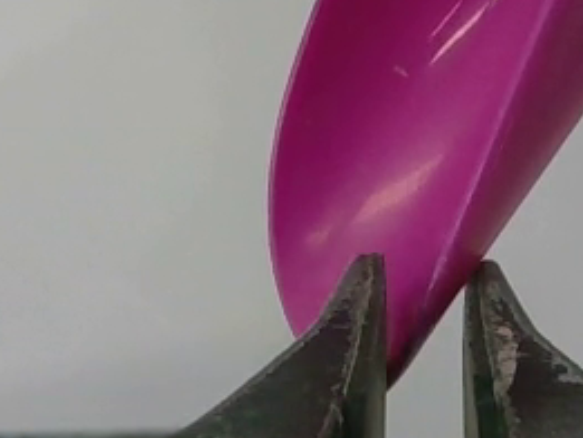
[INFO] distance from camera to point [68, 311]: 649 mm
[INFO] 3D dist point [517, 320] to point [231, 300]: 541 mm
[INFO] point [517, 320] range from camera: 110 mm
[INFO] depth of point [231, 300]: 645 mm
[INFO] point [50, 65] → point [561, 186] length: 358 mm
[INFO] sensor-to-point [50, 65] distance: 593 mm
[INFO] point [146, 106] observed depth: 600 mm
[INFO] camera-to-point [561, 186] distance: 611 mm
